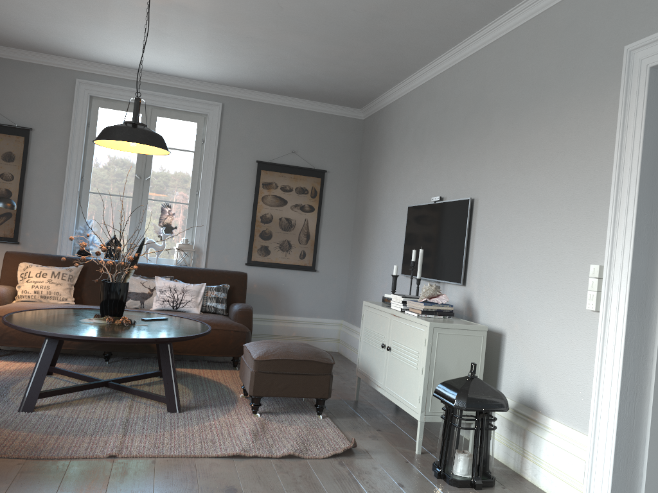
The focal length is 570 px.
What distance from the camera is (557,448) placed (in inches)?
111

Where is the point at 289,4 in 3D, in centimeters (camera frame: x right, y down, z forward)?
(-27, -161, 386)

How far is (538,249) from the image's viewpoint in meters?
3.21

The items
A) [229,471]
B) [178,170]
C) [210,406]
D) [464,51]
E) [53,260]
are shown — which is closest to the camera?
[229,471]

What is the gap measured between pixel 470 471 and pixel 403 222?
2617mm

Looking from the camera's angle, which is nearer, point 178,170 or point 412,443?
point 412,443

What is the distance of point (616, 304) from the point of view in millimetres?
2586

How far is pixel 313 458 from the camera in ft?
9.86

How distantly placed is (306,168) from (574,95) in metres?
3.59

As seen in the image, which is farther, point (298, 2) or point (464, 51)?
point (464, 51)

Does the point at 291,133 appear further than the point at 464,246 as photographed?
Yes

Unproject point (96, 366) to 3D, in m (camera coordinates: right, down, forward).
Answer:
(-1.83, 0.98, 4.49)

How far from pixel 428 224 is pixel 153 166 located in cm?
304

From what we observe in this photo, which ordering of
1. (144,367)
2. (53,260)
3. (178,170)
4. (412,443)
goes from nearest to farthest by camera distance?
(412,443) → (144,367) → (53,260) → (178,170)

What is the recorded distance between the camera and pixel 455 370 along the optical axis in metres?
3.31

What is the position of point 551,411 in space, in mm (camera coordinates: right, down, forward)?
(1155, 877, 2965)

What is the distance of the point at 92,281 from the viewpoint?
16.9 feet

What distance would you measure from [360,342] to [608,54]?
2540 mm

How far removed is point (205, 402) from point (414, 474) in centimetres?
156

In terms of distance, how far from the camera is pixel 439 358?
3.28m

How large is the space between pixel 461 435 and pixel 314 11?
2875mm

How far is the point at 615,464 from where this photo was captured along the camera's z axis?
2524 millimetres

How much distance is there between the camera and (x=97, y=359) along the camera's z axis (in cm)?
475
